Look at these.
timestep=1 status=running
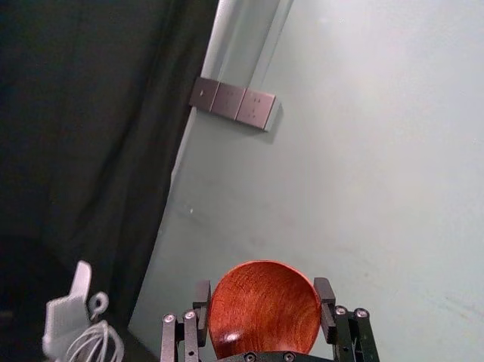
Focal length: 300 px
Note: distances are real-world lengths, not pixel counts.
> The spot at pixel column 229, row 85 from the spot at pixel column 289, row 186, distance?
Looks like 0.312 m.
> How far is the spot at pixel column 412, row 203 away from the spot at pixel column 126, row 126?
I get 0.720 m.
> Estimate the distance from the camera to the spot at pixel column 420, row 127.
I'd say 0.609 m.
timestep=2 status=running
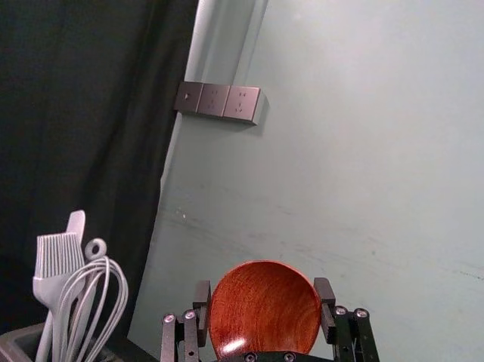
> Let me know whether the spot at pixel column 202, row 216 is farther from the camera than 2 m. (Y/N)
N
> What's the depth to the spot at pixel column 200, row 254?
It's 0.813 m away.
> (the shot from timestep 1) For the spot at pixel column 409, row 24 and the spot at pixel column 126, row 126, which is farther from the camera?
The spot at pixel column 126, row 126 lies farther out.
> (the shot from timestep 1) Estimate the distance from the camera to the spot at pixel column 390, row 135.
0.636 m, roughly.
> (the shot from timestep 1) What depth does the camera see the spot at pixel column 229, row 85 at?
Roughly 0.792 m.
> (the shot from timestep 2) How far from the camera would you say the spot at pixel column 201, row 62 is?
I'd say 0.867 m.
